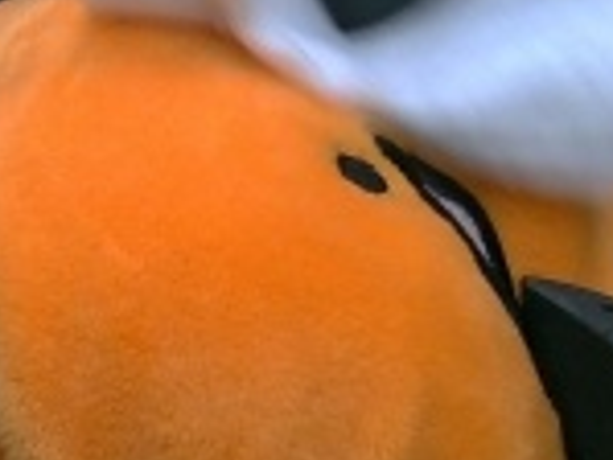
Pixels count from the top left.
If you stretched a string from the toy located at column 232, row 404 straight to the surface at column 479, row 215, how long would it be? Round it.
Approximately 4 centimeters.
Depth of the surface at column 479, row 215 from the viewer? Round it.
Approximately 10 centimeters.
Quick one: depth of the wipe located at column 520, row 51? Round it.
Approximately 10 centimeters.
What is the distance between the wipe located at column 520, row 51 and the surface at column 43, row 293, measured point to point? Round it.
Approximately 6 centimeters.
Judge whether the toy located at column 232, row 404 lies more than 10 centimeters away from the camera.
Nope.
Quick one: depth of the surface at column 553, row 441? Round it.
Approximately 8 centimeters.
